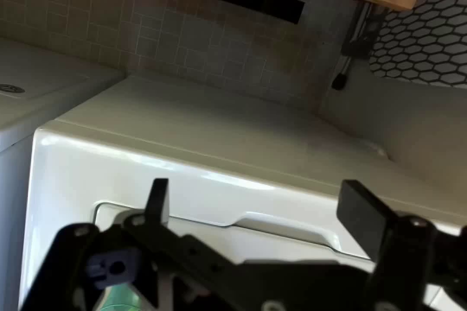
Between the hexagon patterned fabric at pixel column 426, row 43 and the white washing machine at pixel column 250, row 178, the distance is 624mm.
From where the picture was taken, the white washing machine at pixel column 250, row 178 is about 401mm away.
